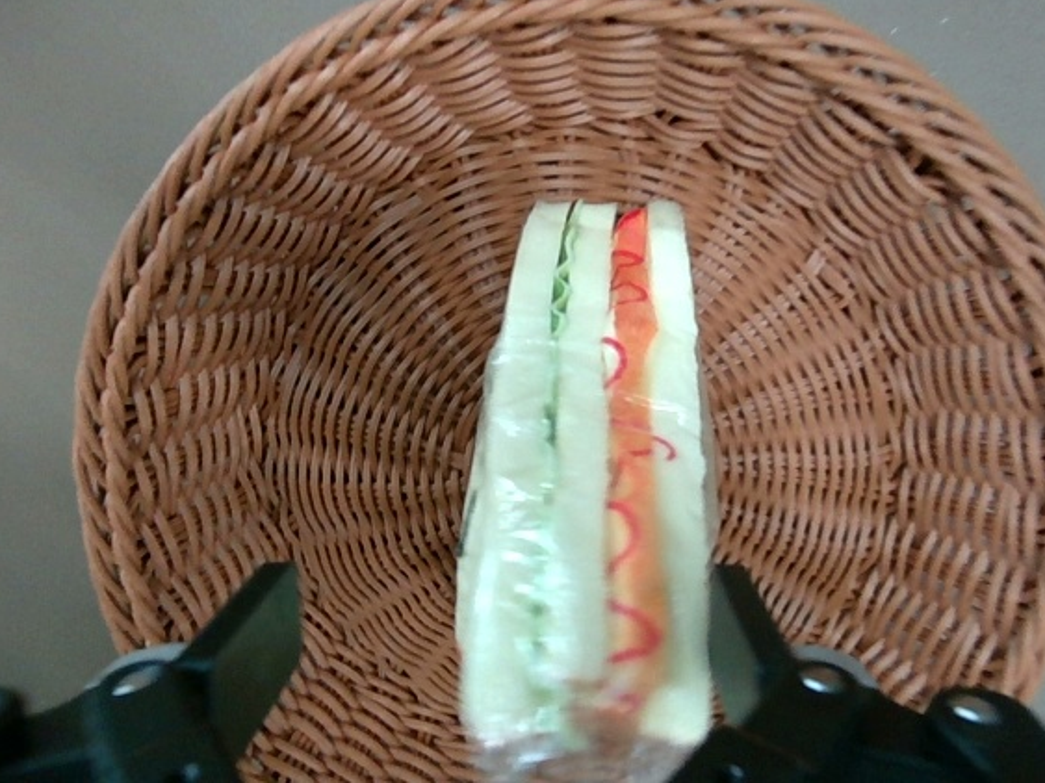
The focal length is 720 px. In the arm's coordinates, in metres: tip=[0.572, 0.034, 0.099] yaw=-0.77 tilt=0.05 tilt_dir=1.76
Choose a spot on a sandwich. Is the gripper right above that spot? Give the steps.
Sandwich: at (587, 488)
Spot straight below the gripper: (510, 577)
Gap right in the picture ≈ 0.017 m
Gap up in the picture ≈ 0.021 m
Picture right, in the arm's axes = (cos(yaw), sin(yaw)) = (cos(-0.77), sin(-0.77)) = (0.718, -0.696)
Picture up, in the arm's axes = (-sin(yaw), cos(yaw)) = (0.696, 0.718)
Move = gap right × picture right + gap up × picture up = 0.017 × (0.718, -0.696) + 0.021 × (0.696, 0.718) = (0.027, 0.003) m
New position = tip + move = (0.572, 0.034) + (0.027, 0.003) = (0.599, 0.037) m
Length of the move = √(0.027² + 0.003²) = 0.027 m
Lined up (within 0.02 m)? 0.027 ≥ 0.02, so no
